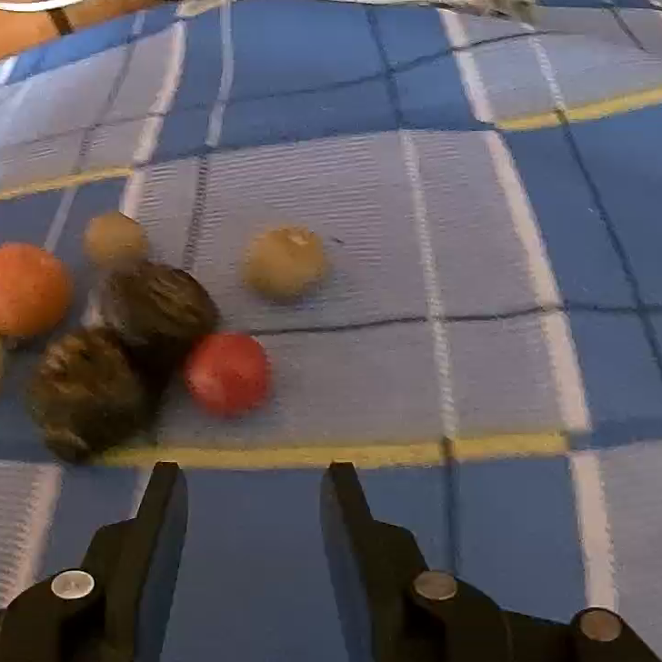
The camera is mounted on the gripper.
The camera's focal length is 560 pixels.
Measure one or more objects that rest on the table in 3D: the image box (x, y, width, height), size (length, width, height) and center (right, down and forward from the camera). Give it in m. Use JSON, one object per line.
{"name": "red ball", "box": [185, 332, 86, 84], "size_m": [0.025, 0.021, 0.020], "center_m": [-0.030, 0.015, 0.171]}
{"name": "dark brown round object", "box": [26, 330, 128, 132], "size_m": [0.037, 0.033, 0.026], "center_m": [-0.078, 0.024, 0.169]}
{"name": "dark brown round object", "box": [98, 262, 122, 125], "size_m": [0.033, 0.032, 0.032], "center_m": [-0.054, -0.002, 0.179]}
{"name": "beige round object", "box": [244, 226, 84, 76], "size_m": [0.028, 0.018, 0.019], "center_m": [-0.016, -0.022, 0.195]}

